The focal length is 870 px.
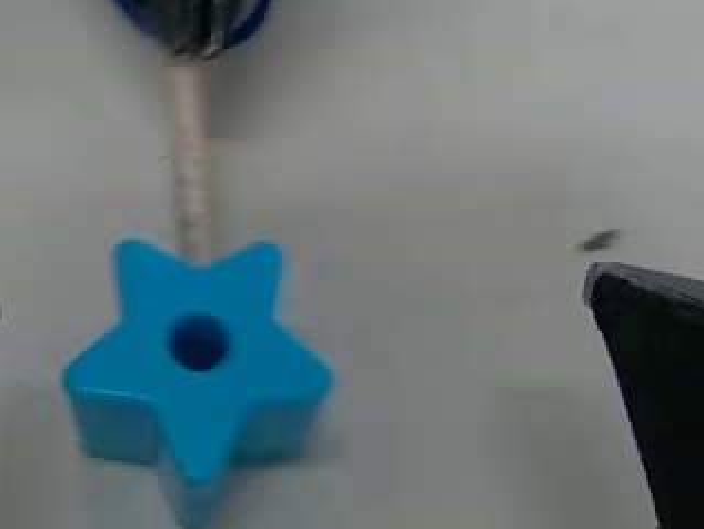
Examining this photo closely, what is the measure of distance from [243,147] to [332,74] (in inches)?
0.92

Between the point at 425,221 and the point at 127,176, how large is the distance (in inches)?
1.94

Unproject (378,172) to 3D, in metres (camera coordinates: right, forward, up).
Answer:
(0.004, 0.150, 0.016)

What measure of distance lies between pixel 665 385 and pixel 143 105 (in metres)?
0.10

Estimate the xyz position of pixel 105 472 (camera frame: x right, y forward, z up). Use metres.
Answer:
(-0.034, 0.118, -0.029)

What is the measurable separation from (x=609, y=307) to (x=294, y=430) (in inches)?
1.65

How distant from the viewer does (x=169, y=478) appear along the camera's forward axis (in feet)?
0.35

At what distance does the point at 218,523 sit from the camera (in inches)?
4.67

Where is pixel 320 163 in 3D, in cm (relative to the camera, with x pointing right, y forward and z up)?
(-0.6, 14.8, 1.7)

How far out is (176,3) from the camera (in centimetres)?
12.4

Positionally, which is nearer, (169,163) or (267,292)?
(267,292)

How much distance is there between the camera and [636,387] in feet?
0.32

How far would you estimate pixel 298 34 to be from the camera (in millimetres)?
160

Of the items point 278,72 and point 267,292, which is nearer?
point 267,292

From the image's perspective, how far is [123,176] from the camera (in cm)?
14.0

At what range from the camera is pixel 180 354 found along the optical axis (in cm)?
11.0

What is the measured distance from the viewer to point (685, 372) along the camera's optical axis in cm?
8.9

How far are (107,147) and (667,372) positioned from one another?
9.2 cm

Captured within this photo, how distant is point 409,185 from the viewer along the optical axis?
0.490 ft

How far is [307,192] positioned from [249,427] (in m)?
0.05
